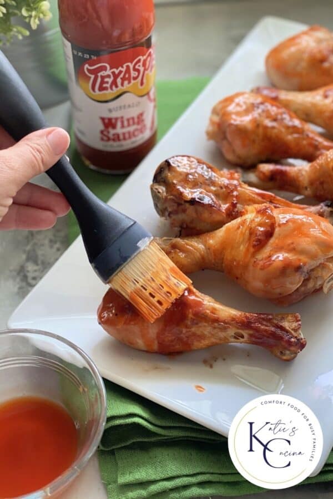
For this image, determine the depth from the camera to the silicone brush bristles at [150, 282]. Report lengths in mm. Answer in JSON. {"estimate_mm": 588}
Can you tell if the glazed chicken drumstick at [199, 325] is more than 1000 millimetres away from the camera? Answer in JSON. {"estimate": false}
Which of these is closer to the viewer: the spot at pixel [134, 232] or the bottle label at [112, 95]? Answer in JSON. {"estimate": "spot at pixel [134, 232]"}
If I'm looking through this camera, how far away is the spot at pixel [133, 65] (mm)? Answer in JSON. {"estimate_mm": 682}
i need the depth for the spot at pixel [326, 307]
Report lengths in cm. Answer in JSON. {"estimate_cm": 63.5}
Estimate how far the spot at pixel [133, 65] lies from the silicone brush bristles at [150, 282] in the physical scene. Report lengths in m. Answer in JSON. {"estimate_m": 0.178}
